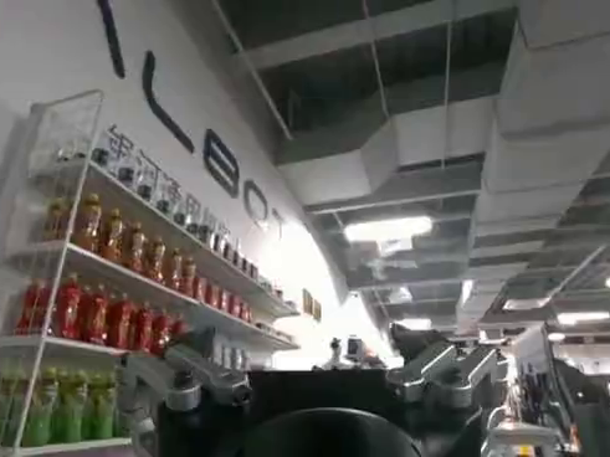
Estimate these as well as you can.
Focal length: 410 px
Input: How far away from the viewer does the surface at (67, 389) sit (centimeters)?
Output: Approximately 110.3 cm
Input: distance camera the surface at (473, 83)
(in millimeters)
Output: Approximately 2935 mm
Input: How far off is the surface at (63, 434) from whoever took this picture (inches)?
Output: Approximately 40.6 in
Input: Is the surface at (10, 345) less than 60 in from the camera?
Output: Yes
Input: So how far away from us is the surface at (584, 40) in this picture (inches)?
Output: Approximately 91.0 in
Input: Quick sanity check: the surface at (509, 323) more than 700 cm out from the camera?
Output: No
